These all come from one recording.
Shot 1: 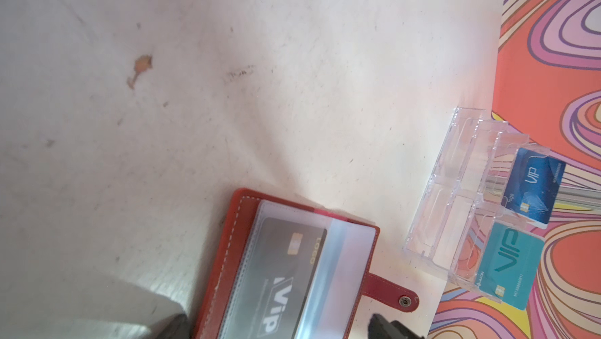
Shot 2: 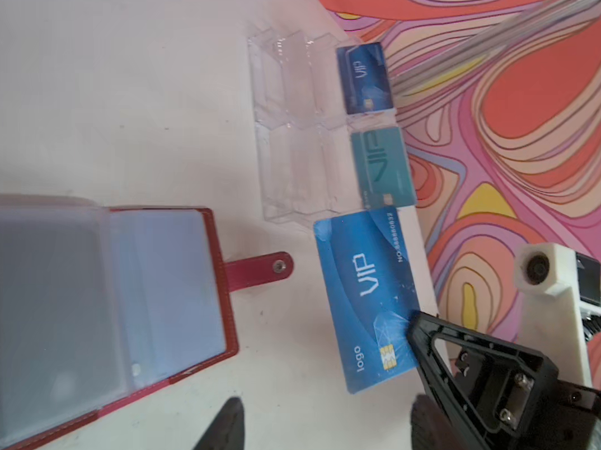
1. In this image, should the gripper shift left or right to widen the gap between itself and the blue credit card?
left
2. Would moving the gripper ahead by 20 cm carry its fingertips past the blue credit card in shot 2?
yes
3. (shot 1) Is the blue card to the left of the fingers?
no
